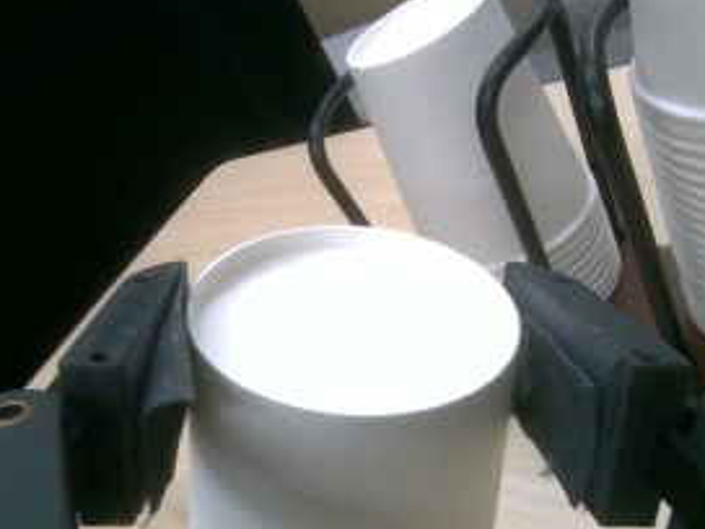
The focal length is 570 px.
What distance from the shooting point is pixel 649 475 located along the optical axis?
0.075 m

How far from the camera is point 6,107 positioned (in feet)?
3.682

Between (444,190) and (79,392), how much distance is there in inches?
6.36

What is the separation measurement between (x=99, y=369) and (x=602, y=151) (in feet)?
0.449

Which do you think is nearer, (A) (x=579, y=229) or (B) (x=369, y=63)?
(B) (x=369, y=63)

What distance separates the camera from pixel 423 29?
0.604 ft

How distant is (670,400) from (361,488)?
0.040 meters

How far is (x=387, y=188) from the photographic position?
0.412 m

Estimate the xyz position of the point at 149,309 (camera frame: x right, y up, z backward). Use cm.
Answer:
(-3.0, -0.7, -7.9)

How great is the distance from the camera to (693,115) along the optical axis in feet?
0.481

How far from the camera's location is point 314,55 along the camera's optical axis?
152.1 centimetres

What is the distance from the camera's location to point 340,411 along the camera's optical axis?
7.2 centimetres

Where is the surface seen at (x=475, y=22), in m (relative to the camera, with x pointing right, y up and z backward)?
(0.037, 0.074, -0.175)

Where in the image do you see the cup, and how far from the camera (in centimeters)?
[346, 468], 7.4 centimeters

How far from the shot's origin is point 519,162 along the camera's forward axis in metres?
0.198

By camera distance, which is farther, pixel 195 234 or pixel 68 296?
pixel 68 296

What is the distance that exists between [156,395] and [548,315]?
5.9 centimetres

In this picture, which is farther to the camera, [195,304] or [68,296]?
[68,296]
